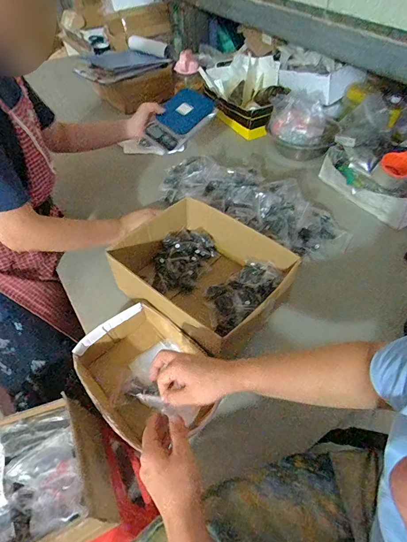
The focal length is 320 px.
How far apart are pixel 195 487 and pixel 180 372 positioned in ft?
0.446

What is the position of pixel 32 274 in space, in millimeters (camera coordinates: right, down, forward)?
(-403, 9, 747)

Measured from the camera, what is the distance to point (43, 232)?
672 mm

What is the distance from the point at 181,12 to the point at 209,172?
1187 mm

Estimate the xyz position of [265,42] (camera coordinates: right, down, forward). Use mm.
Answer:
(265, -975, 1356)

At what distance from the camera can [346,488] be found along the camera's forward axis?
1.409 feet

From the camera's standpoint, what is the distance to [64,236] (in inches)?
28.03

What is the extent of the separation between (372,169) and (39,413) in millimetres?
1028

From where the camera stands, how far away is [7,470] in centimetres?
64.0

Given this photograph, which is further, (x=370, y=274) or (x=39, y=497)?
(x=370, y=274)

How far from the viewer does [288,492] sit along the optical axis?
0.424 m

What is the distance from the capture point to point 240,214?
2.588ft

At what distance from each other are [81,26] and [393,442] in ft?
8.972

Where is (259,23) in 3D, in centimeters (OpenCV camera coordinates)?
(22.3, -99.5, 127.5)

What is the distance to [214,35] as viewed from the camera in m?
1.616

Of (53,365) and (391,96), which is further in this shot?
(391,96)

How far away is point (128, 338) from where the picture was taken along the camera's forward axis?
65.3 cm

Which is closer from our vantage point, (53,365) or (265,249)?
(265,249)

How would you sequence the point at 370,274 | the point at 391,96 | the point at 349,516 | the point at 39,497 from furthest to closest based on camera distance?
the point at 391,96 → the point at 370,274 → the point at 39,497 → the point at 349,516

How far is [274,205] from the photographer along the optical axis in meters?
0.802

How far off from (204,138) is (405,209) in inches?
26.23

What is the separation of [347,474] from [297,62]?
1.374 metres

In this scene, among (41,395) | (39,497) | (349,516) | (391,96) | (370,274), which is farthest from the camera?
(391,96)
